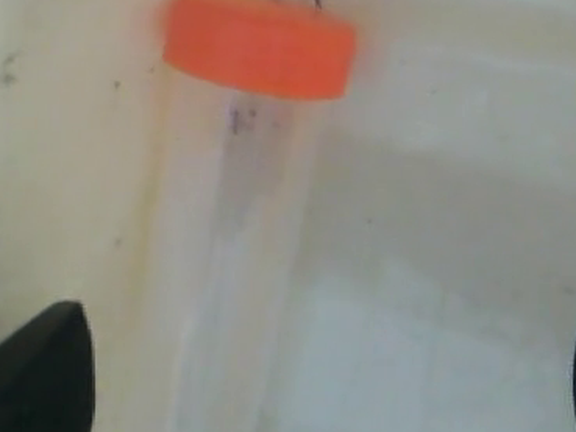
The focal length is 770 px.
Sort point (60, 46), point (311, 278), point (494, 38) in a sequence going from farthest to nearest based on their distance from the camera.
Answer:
point (311, 278)
point (494, 38)
point (60, 46)

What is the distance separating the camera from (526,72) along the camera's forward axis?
0.139m

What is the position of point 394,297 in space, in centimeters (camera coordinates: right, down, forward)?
(2.2, 1.6, 15.8)

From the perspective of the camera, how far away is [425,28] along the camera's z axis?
0.468ft

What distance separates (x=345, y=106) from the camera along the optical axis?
0.151 meters

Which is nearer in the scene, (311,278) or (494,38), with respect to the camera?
(494,38)

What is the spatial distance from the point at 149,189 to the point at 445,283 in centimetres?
6.3

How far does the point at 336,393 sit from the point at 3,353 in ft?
0.276

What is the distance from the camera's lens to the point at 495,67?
0.141 m

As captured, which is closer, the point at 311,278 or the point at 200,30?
the point at 200,30

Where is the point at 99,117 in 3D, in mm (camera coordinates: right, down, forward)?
(-32, -17, 134)

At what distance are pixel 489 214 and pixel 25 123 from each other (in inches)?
3.36

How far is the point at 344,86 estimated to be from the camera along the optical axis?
0.142 meters

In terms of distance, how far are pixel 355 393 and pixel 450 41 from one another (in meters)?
0.076

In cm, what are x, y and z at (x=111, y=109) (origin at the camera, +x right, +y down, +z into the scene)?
(-3.1, -1.9, 13.6)

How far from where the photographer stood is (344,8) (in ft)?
0.478

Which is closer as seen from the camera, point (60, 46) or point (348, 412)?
point (60, 46)

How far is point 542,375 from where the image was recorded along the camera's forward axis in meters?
0.153

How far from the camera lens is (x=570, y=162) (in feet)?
0.463

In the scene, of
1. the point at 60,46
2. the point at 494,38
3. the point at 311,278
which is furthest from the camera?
the point at 311,278

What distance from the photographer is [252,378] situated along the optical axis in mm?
172
